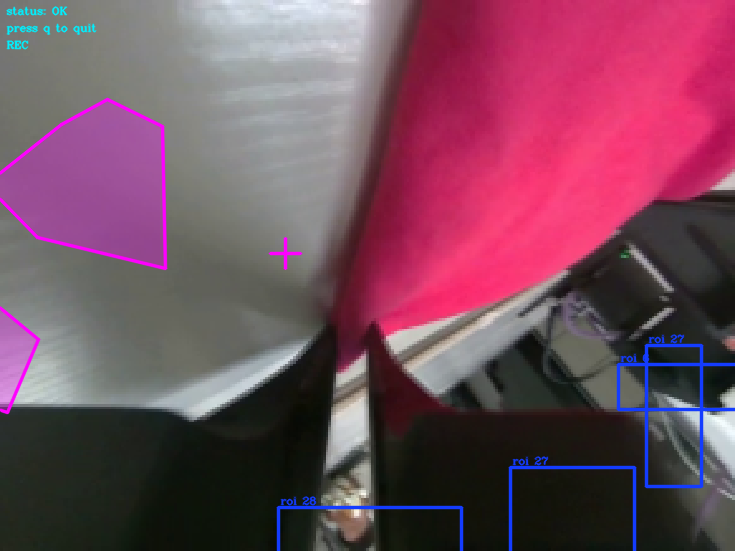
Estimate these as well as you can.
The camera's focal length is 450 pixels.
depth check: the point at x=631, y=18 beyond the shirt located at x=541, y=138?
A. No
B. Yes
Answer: A
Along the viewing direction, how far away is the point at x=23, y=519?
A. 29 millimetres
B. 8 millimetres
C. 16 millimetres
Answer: A
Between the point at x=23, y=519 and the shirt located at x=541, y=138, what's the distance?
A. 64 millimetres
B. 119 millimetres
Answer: B
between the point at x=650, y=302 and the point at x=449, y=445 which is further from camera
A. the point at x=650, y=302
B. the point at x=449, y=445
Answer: A
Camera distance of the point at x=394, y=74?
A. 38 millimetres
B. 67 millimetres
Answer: B
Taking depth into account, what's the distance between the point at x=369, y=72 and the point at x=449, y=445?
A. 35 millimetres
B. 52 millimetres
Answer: B
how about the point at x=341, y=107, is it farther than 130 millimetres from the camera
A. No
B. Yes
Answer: A
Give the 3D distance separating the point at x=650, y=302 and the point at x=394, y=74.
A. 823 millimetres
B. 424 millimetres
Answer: B
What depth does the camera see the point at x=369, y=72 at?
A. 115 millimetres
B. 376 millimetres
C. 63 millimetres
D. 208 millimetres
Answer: C
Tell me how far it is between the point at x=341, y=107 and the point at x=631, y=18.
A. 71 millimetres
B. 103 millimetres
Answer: A
